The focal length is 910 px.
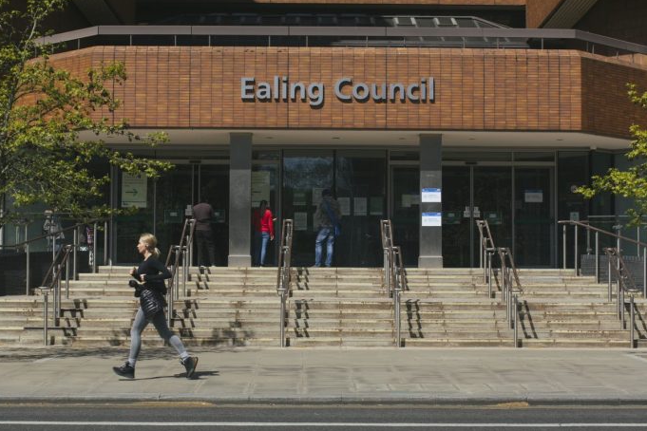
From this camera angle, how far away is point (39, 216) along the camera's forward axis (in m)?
18.2

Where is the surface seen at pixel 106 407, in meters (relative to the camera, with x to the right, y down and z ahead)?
(-2.27, 2.01, 9.54)

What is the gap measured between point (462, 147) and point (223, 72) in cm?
674

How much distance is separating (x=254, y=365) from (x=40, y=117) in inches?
191

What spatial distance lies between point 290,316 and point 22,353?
14.8ft

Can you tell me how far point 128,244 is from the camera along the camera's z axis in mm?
22539

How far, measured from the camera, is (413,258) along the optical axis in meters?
22.7

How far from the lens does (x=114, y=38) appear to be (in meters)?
20.4

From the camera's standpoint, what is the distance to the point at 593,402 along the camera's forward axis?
386 inches

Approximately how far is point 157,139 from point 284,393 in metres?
5.44

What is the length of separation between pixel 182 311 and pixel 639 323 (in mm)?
8052

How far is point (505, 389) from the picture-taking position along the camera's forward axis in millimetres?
10295

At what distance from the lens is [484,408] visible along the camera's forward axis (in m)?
9.59

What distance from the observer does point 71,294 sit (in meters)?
17.7

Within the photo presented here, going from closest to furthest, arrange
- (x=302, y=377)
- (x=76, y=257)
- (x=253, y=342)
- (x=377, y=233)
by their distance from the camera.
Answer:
1. (x=302, y=377)
2. (x=253, y=342)
3. (x=76, y=257)
4. (x=377, y=233)

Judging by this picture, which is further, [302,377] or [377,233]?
[377,233]

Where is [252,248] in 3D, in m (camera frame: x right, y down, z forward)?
(-1.76, 0.81, 22.44)

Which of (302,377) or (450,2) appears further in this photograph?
(450,2)

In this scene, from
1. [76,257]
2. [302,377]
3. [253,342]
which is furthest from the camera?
[76,257]

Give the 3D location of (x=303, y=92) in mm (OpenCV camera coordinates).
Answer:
(-433, -2672, 19781)

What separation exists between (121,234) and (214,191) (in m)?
2.52

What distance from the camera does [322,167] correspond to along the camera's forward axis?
22687 mm

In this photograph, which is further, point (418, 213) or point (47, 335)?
point (418, 213)
